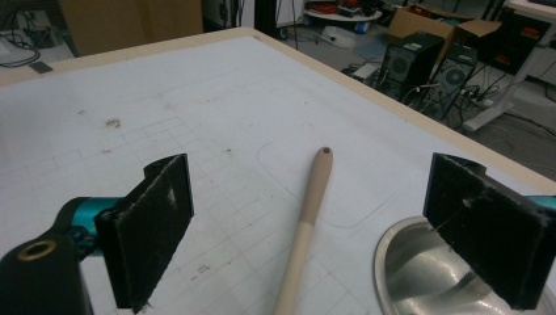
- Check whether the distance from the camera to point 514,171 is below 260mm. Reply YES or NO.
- NO
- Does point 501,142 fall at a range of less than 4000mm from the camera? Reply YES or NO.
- YES
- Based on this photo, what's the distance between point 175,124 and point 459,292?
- ~347mm
